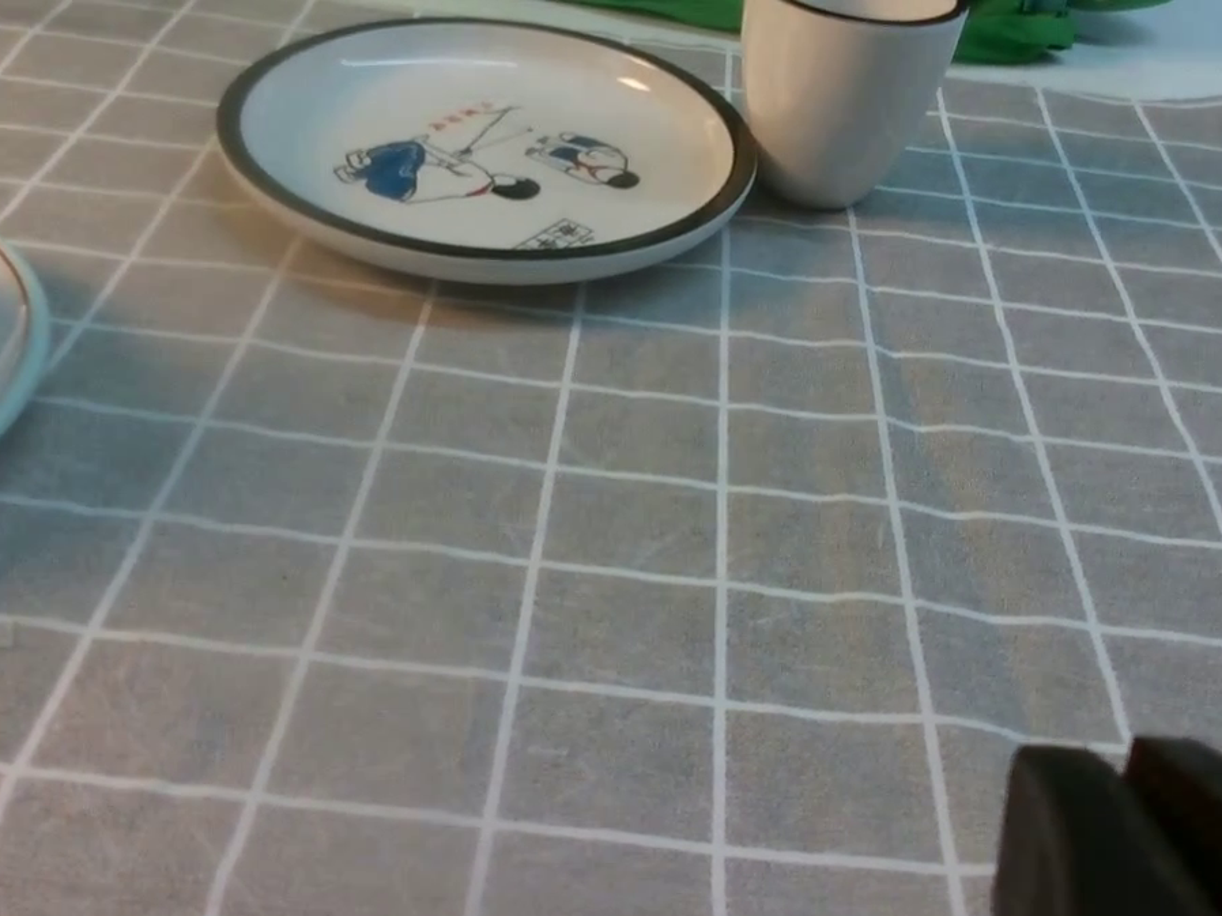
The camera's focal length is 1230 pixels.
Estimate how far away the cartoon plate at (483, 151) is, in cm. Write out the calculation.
Physical size ≈ 18.5 cm
Edges: (218, 127), (753, 176)
Apparent size = √((753 − 218)² + (176 − 127)²) = 537 px
Distance = focal length × physical size ÷ apparent size = 1230 × 18.5 ÷ 537 = 42.4 cm
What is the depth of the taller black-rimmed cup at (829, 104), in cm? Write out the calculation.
Physical size ≈ 6.8 cm
Edges: (746, 104), (934, 104)
Apparent size = 934 − 746 = 188 px
Distance = focal length × physical size ÷ apparent size = 1230 × 6.8 ÷ 188 = 44.5 cm
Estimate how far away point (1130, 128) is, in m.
0.569
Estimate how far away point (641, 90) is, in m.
0.502
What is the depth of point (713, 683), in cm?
29.6
